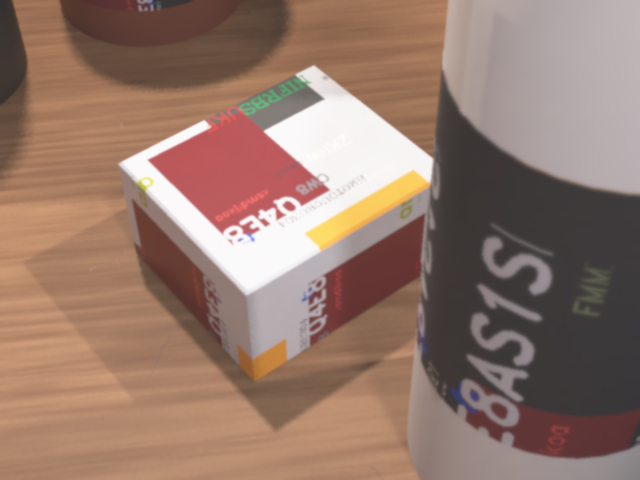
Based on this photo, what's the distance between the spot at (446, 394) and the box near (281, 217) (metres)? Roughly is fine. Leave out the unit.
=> 0.07
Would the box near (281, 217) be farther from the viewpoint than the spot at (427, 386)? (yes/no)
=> Yes
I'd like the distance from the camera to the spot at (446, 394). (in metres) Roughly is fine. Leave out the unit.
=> 0.22
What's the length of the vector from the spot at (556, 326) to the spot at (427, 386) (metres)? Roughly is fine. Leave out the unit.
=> 0.05
